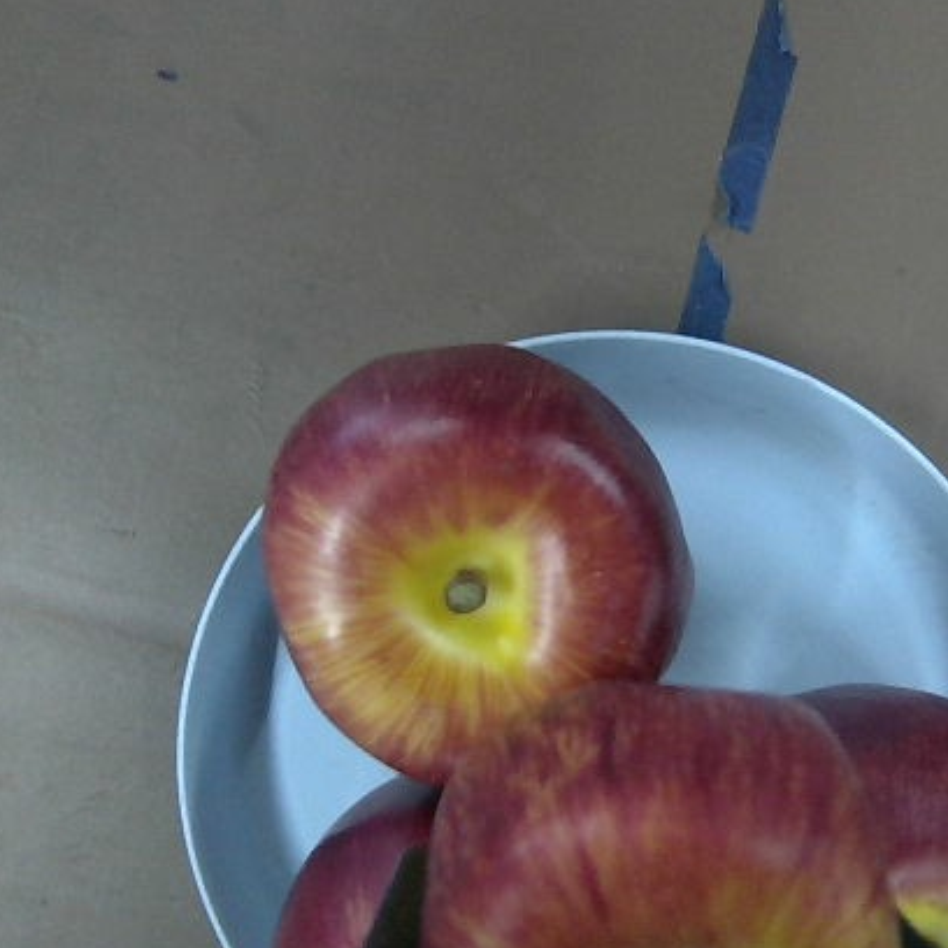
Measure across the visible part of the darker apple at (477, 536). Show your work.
Real span ≈ 6.8 cm
Edges: (284, 631), (652, 452)
Span in the image = √((652 - 284)² + (631 - 452)²) = 409 px
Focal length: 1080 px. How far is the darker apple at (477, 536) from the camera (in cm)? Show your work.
Depth = focal length · real span / span in the image = 1080 · 6.8 / 409 = 18.0 cm
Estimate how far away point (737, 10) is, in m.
0.232
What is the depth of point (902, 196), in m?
0.234
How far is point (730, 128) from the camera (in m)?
0.234
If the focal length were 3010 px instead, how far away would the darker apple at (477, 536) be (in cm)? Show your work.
Depth = focal length · real span / span in the image = 3010 · 6.8 / 409 = 50.0 cm
